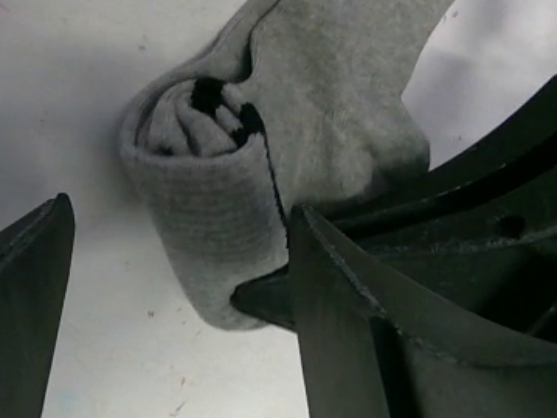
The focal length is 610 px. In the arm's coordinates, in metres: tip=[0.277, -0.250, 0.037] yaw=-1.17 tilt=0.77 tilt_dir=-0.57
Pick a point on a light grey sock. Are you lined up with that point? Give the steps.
Light grey sock: pixel (297, 117)
Where the gripper would land if it went straight down: (155, 196)
Gap right in the picture: about 0.060 m
Gap up in the picture: about 0.003 m
Picture right, in the arm's axes = (cos(yaw), sin(yaw)) = (cos(-1.17), sin(-1.17)) = (0.390, -0.921)
Picture up, in the arm's axes = (-sin(yaw), cos(yaw)) = (0.921, 0.390)
Move = gap right * picture right + gap up * picture up = 0.060 * (0.390, -0.921) + 0.003 * (0.921, 0.390) = (0.026, -0.054) m
Goal = tip + move = (0.277, -0.250) + (0.026, -0.054) = (0.303, -0.304) m
Length of the move = sqrt(0.026^2 + (-0.054)^2) = 0.060 m
Lined up (within 0.02 m)? 0.060 >= 0.02, so no
